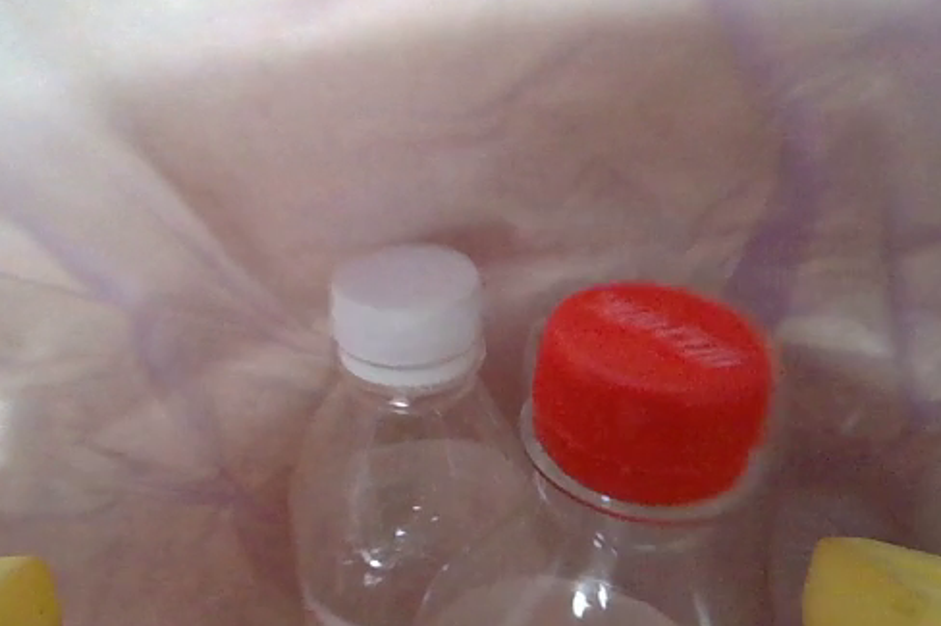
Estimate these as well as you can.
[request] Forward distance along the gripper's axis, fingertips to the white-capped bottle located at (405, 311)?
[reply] 6.1 cm forward.
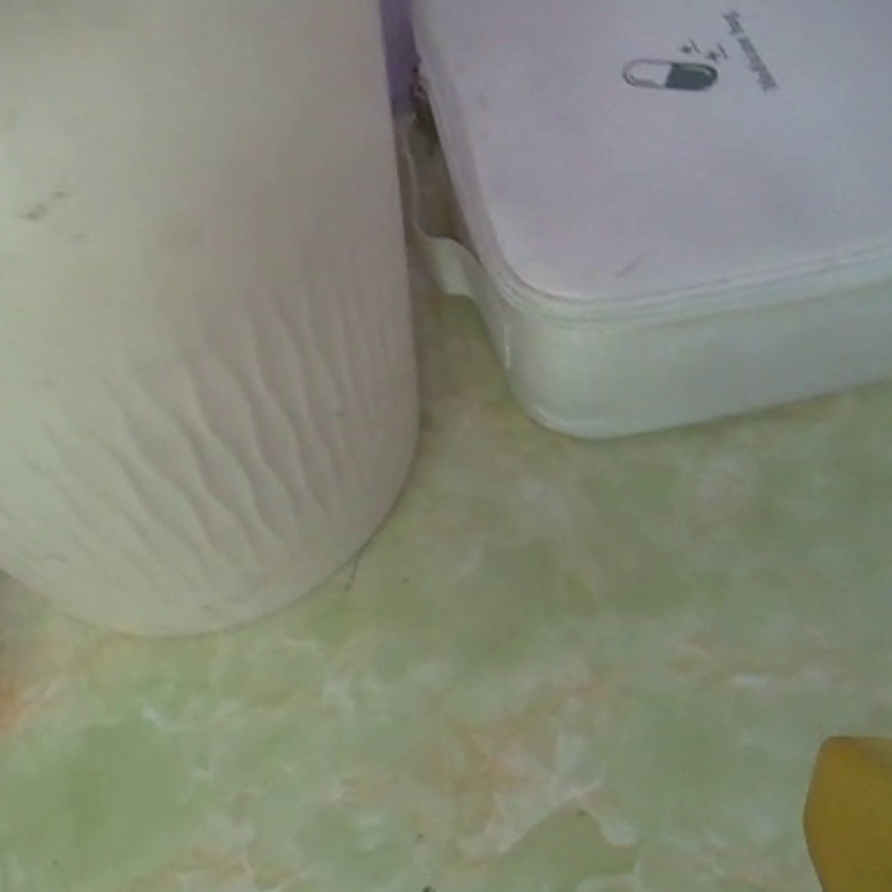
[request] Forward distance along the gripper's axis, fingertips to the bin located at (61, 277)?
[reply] 12.7 cm forward.
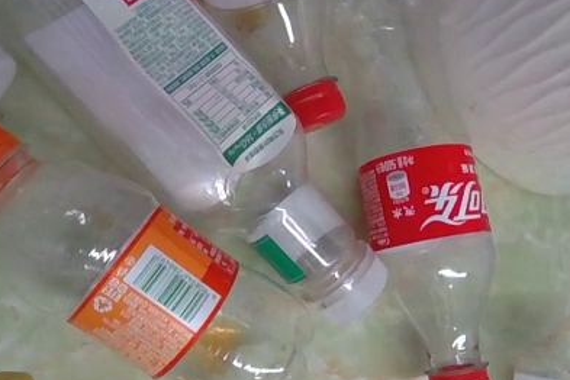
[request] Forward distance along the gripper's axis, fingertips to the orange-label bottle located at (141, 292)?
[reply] 9.0 cm forward.
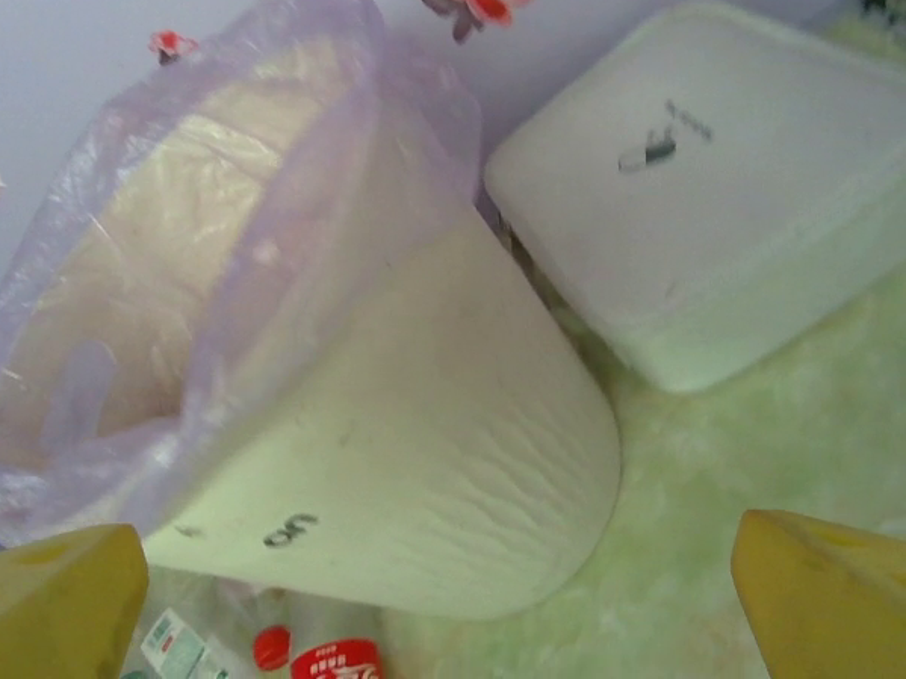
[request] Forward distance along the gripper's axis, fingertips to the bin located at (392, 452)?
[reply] 10.8 cm forward.
